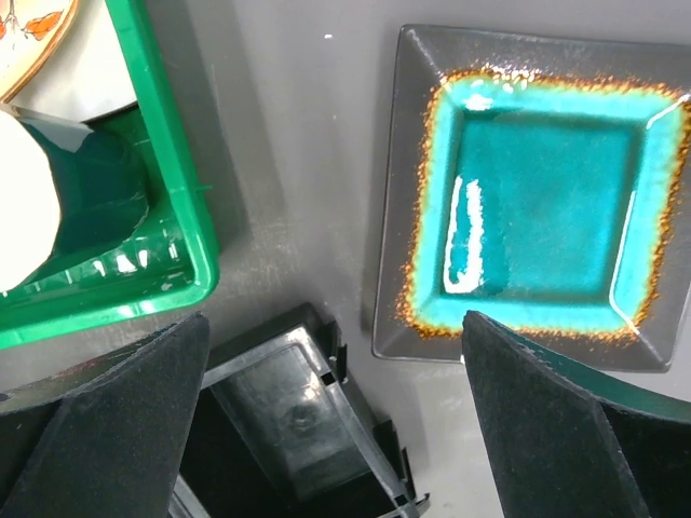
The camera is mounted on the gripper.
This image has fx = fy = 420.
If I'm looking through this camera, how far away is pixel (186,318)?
roughly 0.130 metres
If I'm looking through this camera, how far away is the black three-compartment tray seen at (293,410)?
roughly 0.321 metres
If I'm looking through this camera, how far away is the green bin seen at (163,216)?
roughly 0.290 metres
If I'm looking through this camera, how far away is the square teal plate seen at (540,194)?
roughly 0.277 metres
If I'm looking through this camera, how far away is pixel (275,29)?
roughly 0.267 metres
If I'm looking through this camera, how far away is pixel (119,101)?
roughly 0.252 metres
